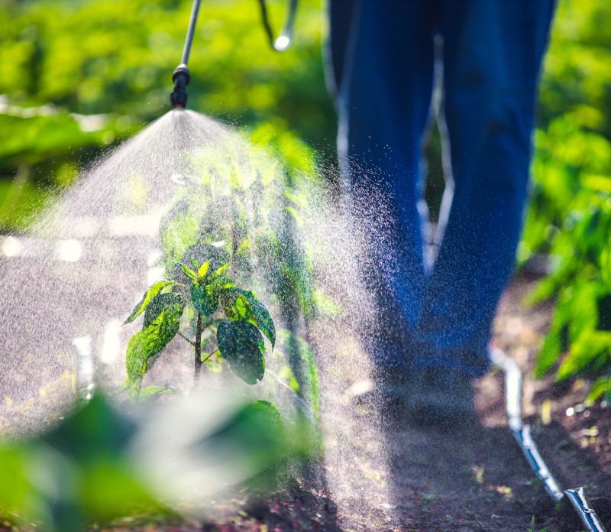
Query: Real size comparison: the black nozzle fitting at pixel (179, 85) versus the green leaf at pixel (151, 343). Which is bigger?
Result: the green leaf
Query: how wide the green pepper plant at pixel (211, 314) is? Report lengths in mm. A rough figure will do.
Result: about 167 millimeters
Query: I want to know how far the green leaf at pixel (151, 343) is from the plant stem at pixel (198, 351). Report lengths in mm. A rough figure will do.
Result: about 68 millimeters
